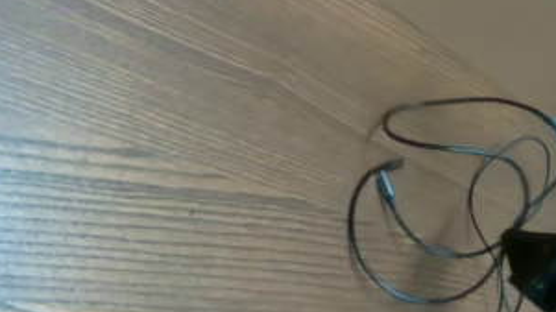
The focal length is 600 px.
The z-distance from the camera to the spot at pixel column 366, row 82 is 65 cm.
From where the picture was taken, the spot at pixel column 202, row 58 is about 51 cm away.
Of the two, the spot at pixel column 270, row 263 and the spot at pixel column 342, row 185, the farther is the spot at pixel column 342, row 185.
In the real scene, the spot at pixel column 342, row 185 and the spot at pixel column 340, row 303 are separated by 12 cm, point to point.
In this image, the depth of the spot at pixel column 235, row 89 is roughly 53 cm.
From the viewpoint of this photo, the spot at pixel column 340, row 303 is 57 cm away.
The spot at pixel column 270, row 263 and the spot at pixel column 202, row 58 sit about 18 cm from each other.
